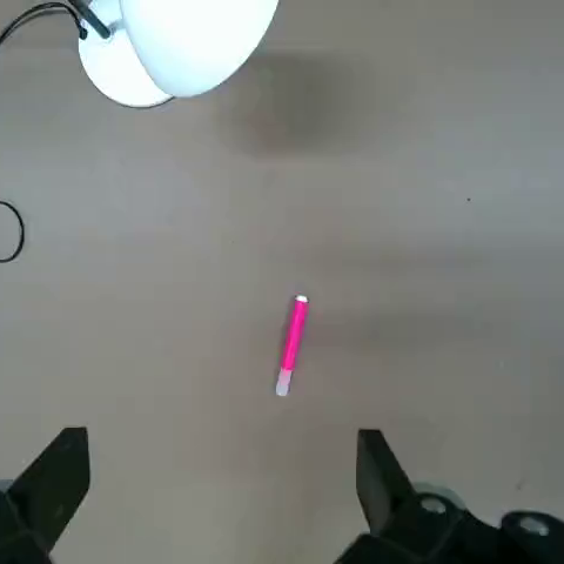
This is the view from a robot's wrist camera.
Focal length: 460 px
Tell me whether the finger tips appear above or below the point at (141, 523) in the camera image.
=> Above
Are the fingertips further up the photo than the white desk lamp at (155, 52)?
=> No
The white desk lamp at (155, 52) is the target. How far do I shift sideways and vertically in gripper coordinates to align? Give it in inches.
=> Left: 2.1 inches, then up: 7.2 inches
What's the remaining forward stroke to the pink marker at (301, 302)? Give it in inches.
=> About 16.6 inches
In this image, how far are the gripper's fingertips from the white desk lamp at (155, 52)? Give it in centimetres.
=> About 24.4 centimetres
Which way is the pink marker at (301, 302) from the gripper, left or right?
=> Right
